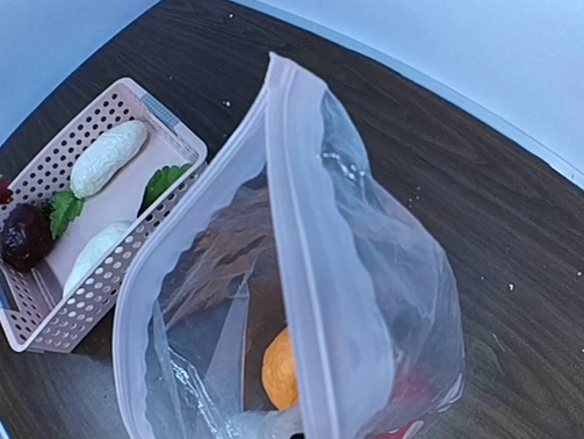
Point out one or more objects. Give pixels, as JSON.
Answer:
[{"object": "zipper strip", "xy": [307, 256]}, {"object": "bag", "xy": [376, 314]}]

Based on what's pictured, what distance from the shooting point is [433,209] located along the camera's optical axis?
0.398 m

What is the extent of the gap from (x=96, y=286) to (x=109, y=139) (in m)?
0.195

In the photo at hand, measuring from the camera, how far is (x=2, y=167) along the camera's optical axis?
56.6 centimetres

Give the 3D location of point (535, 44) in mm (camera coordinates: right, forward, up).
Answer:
(250, 329, 187)

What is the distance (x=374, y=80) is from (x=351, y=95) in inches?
1.62

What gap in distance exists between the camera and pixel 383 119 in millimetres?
457

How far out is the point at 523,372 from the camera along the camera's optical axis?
12.18 inches

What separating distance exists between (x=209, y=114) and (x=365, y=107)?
204 mm

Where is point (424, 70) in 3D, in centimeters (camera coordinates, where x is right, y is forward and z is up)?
(17.5, 48.3, 20.2)

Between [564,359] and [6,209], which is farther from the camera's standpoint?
[6,209]

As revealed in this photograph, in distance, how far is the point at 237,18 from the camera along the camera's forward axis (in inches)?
23.62

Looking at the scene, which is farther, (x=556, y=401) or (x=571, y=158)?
(x=571, y=158)

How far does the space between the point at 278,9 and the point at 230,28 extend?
8.4 cm

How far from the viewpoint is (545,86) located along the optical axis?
35.7cm

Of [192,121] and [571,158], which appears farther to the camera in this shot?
[192,121]

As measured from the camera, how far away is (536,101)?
380 millimetres

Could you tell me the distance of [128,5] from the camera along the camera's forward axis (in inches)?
26.51
